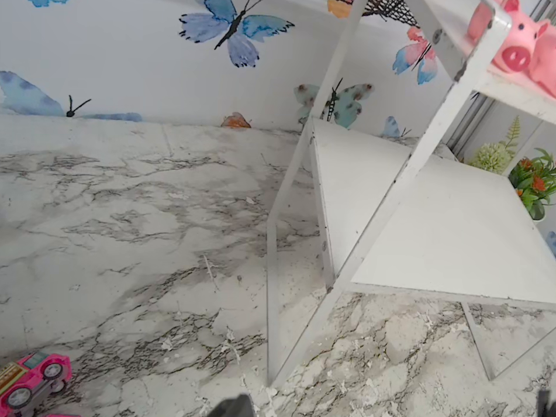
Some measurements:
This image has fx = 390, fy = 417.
Question: So how far away from us is the shelf at <431, 230> in this picture?
A: 14.1 inches
B: 8.4 inches
C: 23.6 inches
D: 5.0 inches
Answer: A

Question: Tell me the distance from the viewpoint to point <372, 38>.
A: 11.0 inches
B: 110.2 inches
C: 23.7 inches
D: 51.1 inches
Answer: C

Question: So how far is the shelf at <431, 230> from point <451, 183>?
A: 2.2 inches
B: 0.7 inches
C: 3.9 inches
D: 1.2 inches
Answer: C

Question: Depth-wise, which is further back, point <348, 149> or point <329, 197>?
A: point <348, 149>
B: point <329, 197>
Answer: A

Question: does the tabletop at <69, 210> sit further than 32 inches away from the lens
A: Yes
B: No
Answer: B

Question: Point <451, 183> is how far from the camera?
A: 10.5 inches
B: 16.7 inches
Answer: B

Question: closer one? point <341, 190> / point <346, 285>
A: point <341, 190>
B: point <346, 285>
Answer: B

